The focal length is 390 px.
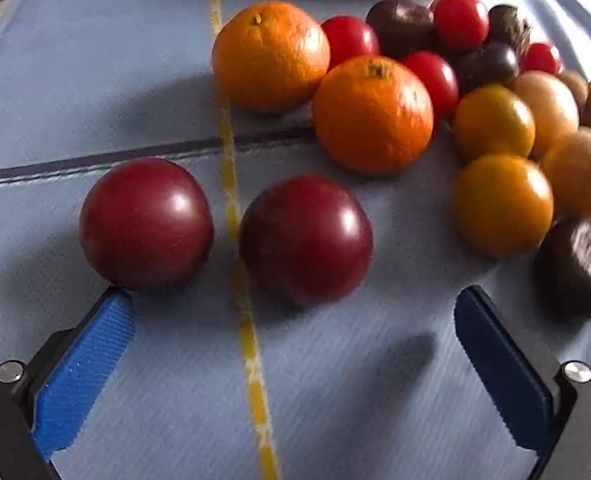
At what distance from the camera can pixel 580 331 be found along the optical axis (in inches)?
4.67

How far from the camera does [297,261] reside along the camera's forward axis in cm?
10.3

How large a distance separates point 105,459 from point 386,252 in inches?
4.53

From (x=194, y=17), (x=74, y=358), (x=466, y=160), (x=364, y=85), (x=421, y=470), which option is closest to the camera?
(x=74, y=358)

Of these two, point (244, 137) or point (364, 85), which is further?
point (244, 137)

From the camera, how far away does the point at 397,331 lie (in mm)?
120

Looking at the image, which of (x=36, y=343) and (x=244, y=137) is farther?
(x=244, y=137)

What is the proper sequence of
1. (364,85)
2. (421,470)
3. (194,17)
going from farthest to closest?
1. (194,17)
2. (364,85)
3. (421,470)

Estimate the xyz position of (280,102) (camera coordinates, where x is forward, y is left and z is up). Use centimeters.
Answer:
(13.8, 0.6, 5.1)

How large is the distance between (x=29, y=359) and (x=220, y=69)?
0.414 feet

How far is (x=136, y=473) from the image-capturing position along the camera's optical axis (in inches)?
3.62

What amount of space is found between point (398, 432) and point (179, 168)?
10.2cm

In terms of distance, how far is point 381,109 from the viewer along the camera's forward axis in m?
0.120

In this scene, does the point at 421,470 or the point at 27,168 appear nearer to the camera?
the point at 421,470

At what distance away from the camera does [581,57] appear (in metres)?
0.213

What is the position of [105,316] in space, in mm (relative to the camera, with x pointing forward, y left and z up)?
(94, 50, -22)

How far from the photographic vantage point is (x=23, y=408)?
0.058 meters

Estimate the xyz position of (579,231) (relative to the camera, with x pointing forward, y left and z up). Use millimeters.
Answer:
(121, -109, -1)

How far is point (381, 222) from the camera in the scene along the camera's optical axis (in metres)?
0.138

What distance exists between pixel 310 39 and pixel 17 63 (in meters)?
0.162

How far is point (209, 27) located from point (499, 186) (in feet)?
0.523

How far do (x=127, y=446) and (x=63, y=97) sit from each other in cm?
15.0

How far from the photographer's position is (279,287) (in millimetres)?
108
